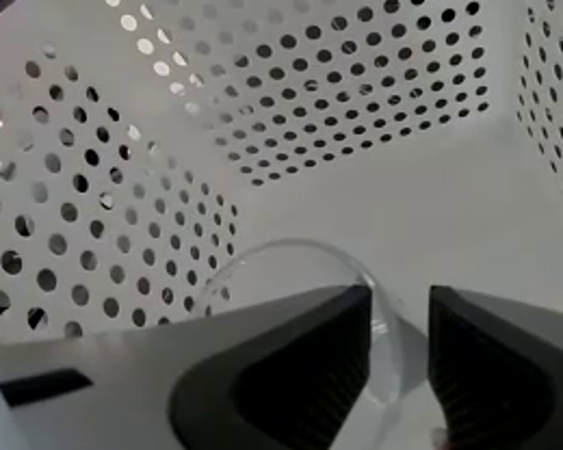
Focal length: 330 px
1. 2 inches — is the spot at pixel column 315, row 414 closer than that to the camera?
Options: No | Yes
No
2. Which object has the greater depth, the spot at pixel column 527, row 316 or the spot at pixel column 442, row 182?
Options: the spot at pixel column 527, row 316 | the spot at pixel column 442, row 182
the spot at pixel column 442, row 182
3. I need to know which is nearer the camera, the spot at pixel column 380, row 174 or the spot at pixel column 338, row 396.
Options: the spot at pixel column 380, row 174 | the spot at pixel column 338, row 396
the spot at pixel column 338, row 396
